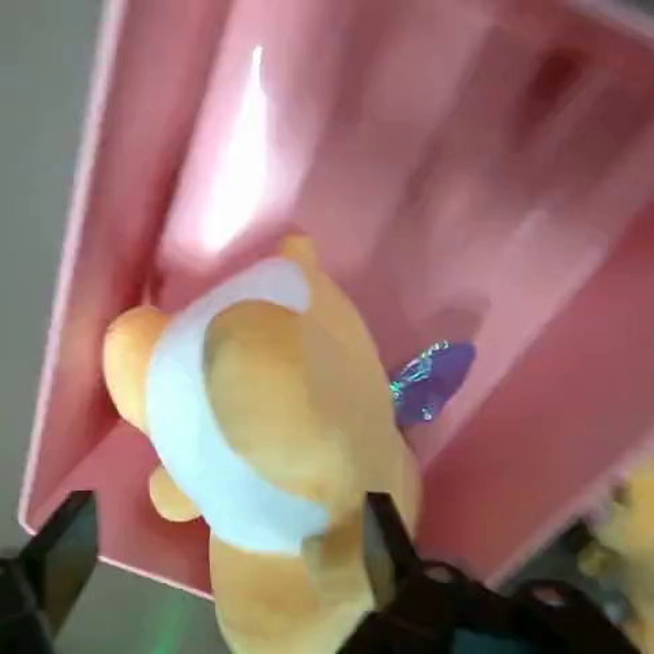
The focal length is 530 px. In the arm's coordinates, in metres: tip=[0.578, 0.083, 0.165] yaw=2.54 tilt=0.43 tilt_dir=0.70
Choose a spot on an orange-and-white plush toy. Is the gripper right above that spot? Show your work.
Orange-and-white plush toy: at (273, 423)
Going straight down, the gripper lands at: (242, 466)
Gap right in the image: about 0.009 m
Gap up in the image: about 0.013 m
Image right, in the arm's axes = (cos(yaw), sin(yaw)) = (cos(2.54), sin(2.54)) = (-0.824, 0.566)
Image up, in the arm's axes = (-sin(yaw), cos(yaw)) = (-0.566, -0.824)
Move = gap right * image right + gap up * image up = 0.009 * (-0.824, 0.566) + 0.013 * (-0.566, -0.824) = (-0.015, -0.006) m
New position = tip + move = (0.578, 0.083) + (-0.015, -0.006) = (0.563, 0.077) m
Distance to move = sqrt((-0.015)^2 + (-0.006)^2) = 0.016 m
Lined up (within 0.02 m)? 0.016 < 0.02, so yes
